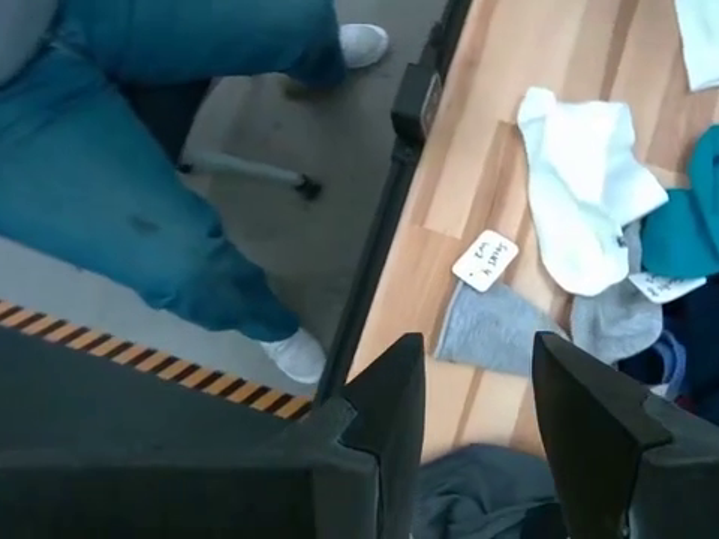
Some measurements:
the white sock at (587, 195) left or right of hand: right
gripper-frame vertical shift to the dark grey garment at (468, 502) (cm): down by 24.2
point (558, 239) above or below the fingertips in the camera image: above
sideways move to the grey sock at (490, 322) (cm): right by 3.7
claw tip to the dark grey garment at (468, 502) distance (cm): 30.8
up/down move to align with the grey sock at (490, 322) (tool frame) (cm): down by 11.5
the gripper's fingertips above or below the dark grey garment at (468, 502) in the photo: above
